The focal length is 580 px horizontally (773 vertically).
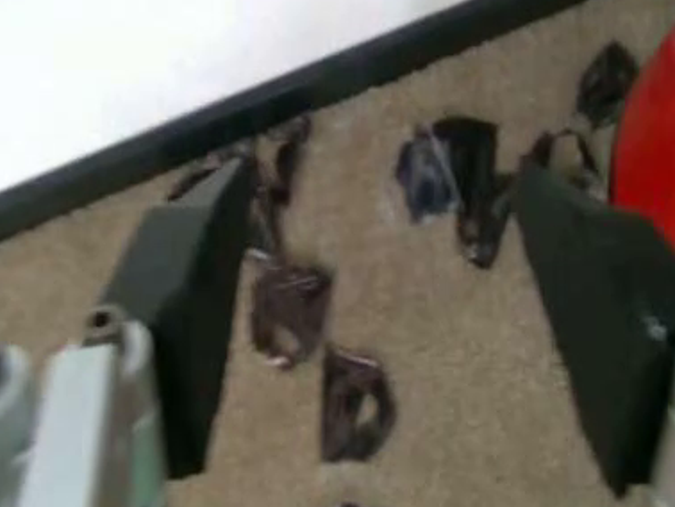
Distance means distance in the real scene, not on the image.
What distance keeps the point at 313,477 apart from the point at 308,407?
39 mm

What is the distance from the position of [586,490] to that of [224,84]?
0.357 meters

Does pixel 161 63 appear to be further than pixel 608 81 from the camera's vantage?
No

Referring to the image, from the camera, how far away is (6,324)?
49.5 cm

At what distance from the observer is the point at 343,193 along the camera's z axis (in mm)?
503

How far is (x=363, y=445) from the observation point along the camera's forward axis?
0.456m

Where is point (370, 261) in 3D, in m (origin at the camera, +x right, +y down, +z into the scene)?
(0.028, 0.005, 0.489)

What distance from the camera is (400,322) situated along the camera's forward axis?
47.7 cm

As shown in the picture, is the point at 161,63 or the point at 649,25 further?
the point at 649,25

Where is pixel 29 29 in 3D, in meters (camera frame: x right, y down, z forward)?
(-0.187, -0.102, 0.342)

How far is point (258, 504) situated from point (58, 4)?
298 millimetres

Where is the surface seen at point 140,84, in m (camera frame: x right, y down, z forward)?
(-0.144, -0.092, 0.417)

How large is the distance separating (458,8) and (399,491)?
0.294 meters

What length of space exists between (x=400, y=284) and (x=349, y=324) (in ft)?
0.162

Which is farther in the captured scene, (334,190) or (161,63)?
(334,190)

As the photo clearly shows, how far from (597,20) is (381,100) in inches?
7.99

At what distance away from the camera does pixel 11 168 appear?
0.443 m

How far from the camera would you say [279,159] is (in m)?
0.508

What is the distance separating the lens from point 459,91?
0.511m

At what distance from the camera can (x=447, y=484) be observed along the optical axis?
17.45 inches

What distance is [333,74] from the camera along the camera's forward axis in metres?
0.486
